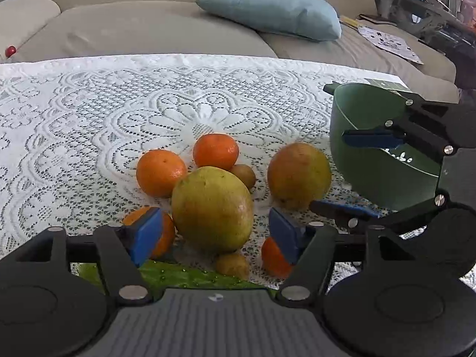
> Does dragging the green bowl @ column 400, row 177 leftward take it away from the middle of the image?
no
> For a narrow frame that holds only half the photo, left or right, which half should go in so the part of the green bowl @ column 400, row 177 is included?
right
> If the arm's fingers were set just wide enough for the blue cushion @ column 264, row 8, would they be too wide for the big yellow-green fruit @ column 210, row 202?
yes
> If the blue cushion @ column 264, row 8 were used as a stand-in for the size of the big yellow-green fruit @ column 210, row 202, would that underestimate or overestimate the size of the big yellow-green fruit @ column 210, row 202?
overestimate
